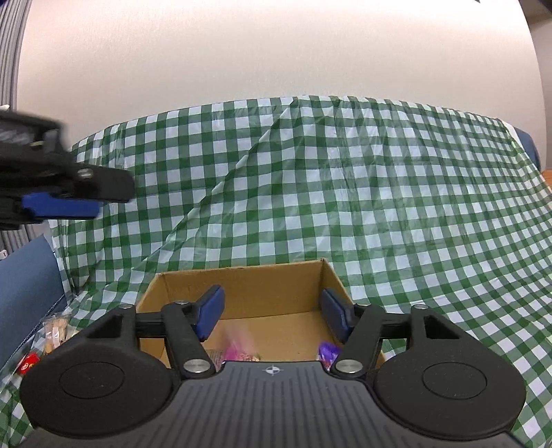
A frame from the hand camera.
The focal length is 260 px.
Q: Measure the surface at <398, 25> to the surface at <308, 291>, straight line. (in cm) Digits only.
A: 103.4
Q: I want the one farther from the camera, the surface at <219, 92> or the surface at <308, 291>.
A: surface at <219, 92>
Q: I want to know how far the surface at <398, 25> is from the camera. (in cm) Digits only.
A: 67.5
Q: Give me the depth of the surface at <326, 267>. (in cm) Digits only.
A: 39.8
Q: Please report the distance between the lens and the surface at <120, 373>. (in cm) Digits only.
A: 4.7
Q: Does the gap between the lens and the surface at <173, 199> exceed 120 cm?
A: nope
